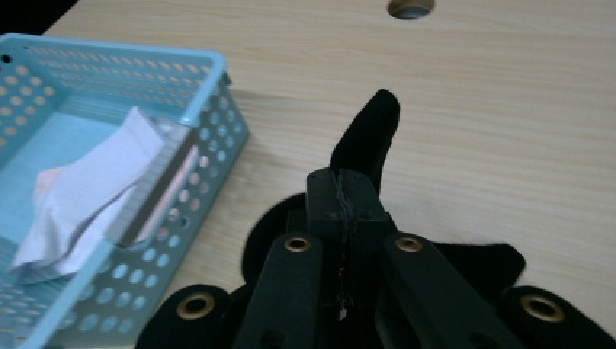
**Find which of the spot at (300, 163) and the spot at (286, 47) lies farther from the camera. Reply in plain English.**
The spot at (286, 47) is further.

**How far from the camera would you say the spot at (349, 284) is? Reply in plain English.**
It's about 83 mm away.

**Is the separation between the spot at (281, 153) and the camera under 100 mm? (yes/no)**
No.

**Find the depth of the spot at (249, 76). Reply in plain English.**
About 337 mm.

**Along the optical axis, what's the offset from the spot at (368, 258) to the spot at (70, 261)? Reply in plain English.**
171 mm farther.

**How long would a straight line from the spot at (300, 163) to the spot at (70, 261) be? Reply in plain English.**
Somewhere around 199 mm.

